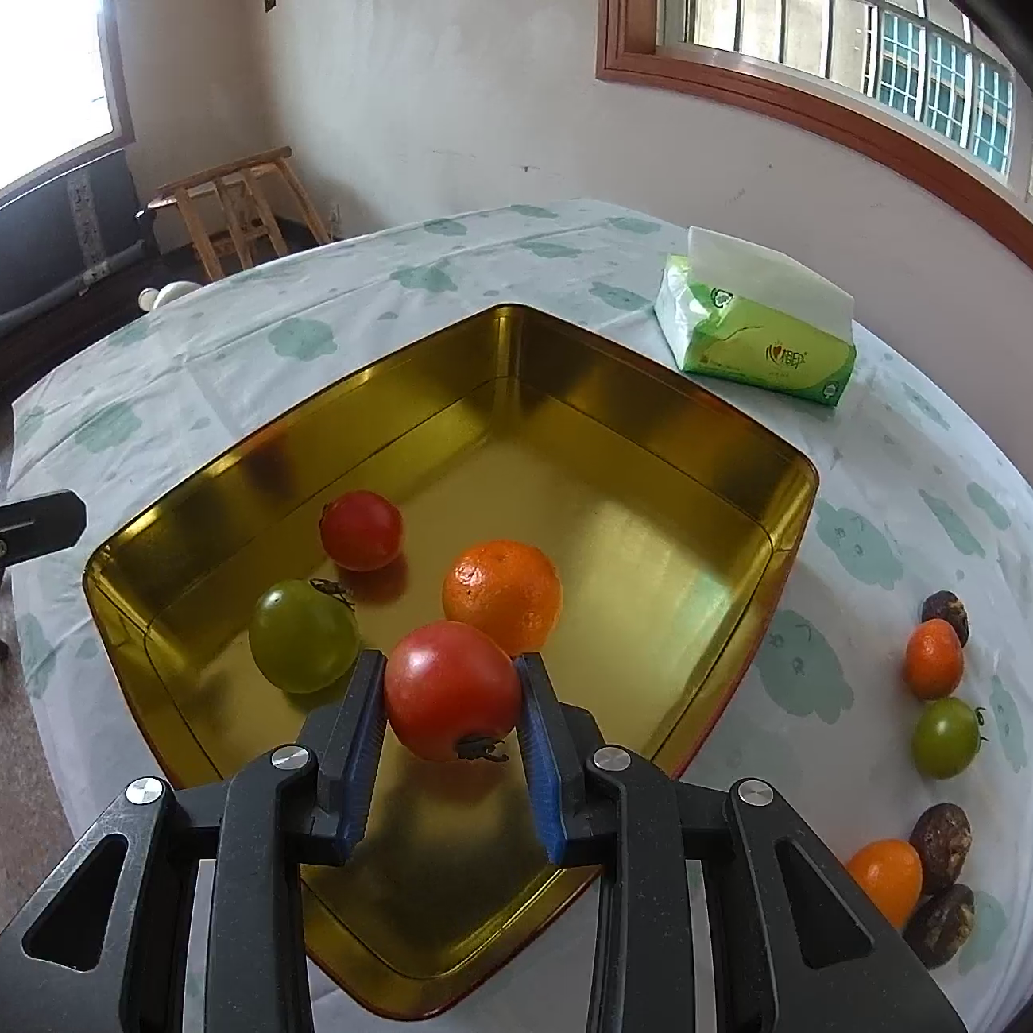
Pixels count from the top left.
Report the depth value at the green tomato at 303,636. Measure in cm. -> 14.4
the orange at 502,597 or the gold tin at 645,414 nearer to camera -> orange
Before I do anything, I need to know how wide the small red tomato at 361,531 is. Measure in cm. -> 3.1
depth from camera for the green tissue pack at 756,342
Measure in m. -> 0.242
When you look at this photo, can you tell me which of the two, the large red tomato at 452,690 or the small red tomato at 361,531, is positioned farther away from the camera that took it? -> small red tomato
